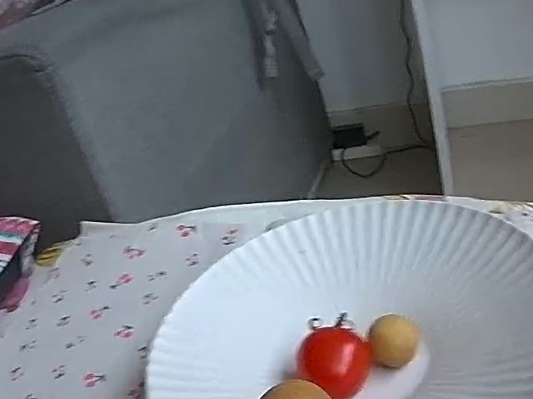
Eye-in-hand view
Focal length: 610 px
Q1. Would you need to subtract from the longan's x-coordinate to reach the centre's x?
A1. yes

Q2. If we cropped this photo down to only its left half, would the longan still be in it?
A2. no

